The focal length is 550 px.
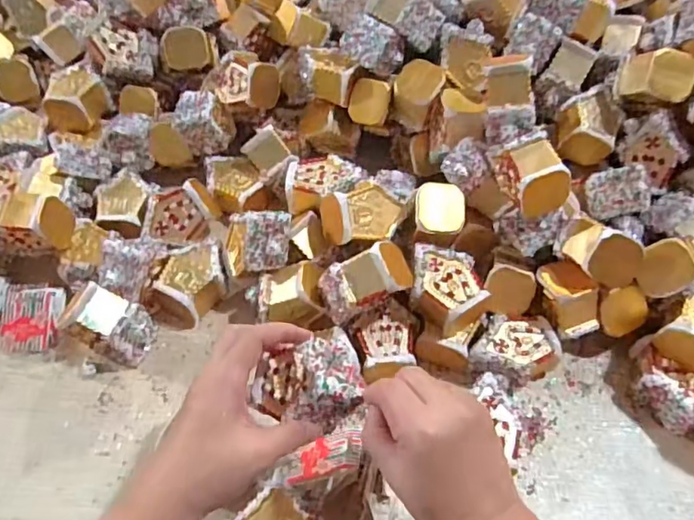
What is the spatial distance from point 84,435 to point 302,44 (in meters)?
0.484

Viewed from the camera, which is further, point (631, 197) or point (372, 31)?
point (372, 31)

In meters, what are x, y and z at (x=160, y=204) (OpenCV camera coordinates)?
(-0.197, -0.058, 0.585)

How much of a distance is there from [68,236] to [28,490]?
0.239 meters

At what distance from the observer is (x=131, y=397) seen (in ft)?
1.735

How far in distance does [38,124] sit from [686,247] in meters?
0.724

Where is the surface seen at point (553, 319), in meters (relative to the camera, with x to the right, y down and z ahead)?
(0.199, 0.058, 0.532)

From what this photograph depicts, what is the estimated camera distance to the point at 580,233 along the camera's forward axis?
1.675 ft

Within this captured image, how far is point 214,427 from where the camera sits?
343 mm

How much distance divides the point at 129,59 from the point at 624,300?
1.991 feet

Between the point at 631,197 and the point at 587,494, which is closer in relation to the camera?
the point at 587,494

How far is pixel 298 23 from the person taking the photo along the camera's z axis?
0.649 m

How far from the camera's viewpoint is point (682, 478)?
1.647ft

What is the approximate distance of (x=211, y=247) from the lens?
57.3 centimetres

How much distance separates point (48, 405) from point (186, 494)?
0.267m

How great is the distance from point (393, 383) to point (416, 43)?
1.417ft

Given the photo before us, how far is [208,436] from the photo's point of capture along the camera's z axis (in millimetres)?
340

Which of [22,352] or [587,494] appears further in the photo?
[22,352]

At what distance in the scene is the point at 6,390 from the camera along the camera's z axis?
527 mm

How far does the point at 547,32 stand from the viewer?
0.599m

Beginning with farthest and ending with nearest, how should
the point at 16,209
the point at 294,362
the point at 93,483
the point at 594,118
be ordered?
the point at 594,118 > the point at 16,209 > the point at 93,483 > the point at 294,362

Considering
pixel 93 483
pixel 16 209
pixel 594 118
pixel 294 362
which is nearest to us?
pixel 294 362

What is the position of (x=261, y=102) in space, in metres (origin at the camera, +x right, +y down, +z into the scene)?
(-0.099, -0.182, 0.639)
